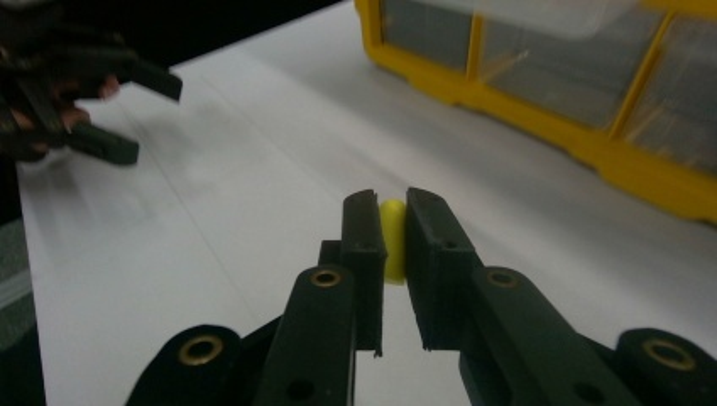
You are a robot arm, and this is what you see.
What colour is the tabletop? The tabletop is white.
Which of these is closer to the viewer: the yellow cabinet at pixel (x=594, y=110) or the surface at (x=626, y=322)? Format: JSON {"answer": "surface at (x=626, y=322)"}
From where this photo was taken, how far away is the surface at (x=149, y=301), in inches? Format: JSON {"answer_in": 9.0}
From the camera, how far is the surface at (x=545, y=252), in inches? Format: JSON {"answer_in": 8.8}
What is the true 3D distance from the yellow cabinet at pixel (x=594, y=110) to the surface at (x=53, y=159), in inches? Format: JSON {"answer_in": 18.1}
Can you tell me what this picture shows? A dark gripper holds a small yellow object between its jaws above a white table, with a yellow-framed compartment case at the upper right and another dark gripper at the upper left.
